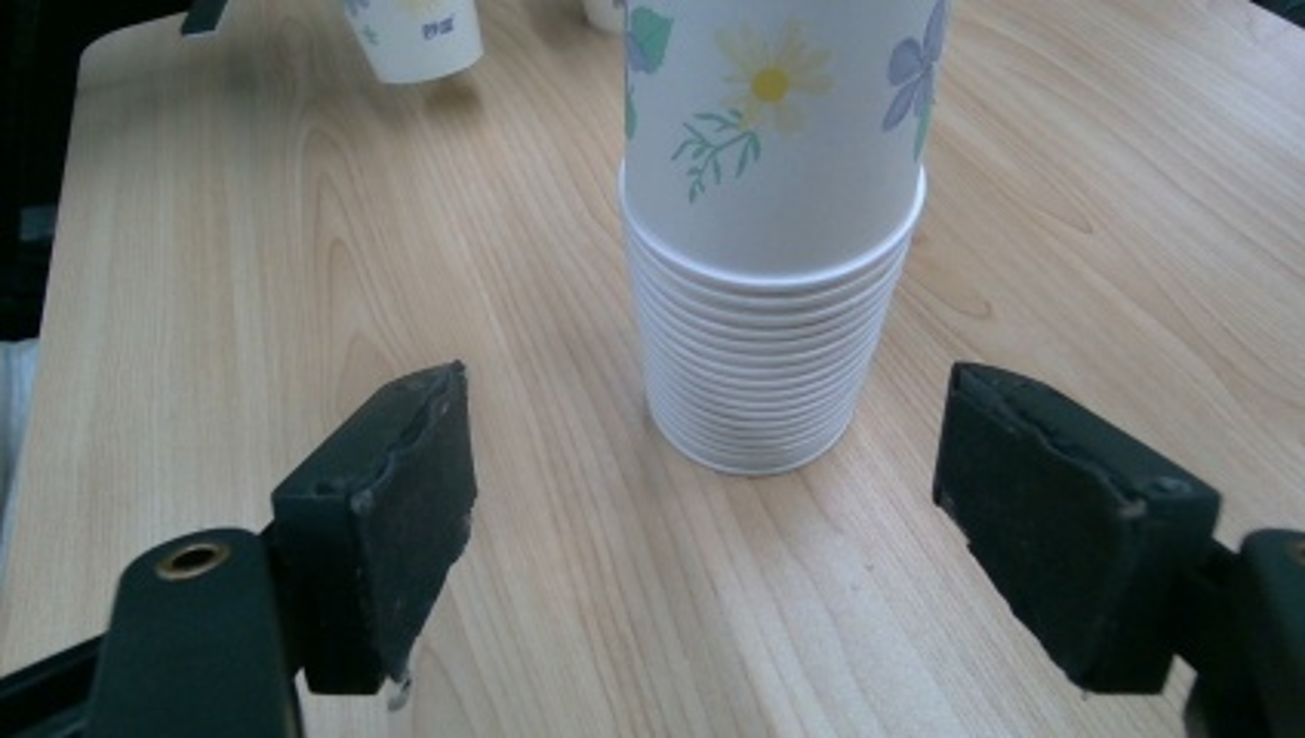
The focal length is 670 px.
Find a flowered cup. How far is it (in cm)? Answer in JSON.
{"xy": [777, 84], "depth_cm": 11.0}
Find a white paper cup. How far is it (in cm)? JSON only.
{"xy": [420, 35], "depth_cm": 29.6}
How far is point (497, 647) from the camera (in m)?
0.196
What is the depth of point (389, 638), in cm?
7.0
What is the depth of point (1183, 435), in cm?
21.7
